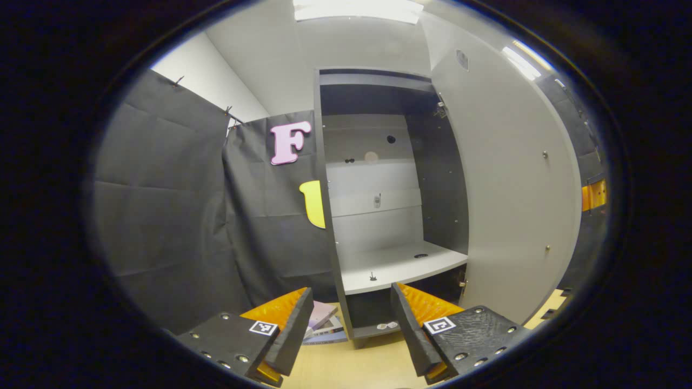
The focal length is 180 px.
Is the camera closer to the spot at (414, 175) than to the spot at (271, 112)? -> Yes
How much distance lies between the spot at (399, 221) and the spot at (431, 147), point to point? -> Roughly 13.8 inches
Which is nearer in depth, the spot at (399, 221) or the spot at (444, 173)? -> The spot at (444, 173)
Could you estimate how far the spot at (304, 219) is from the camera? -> Roughly 36.8 inches
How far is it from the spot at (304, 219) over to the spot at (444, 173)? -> Roughly 29.1 inches
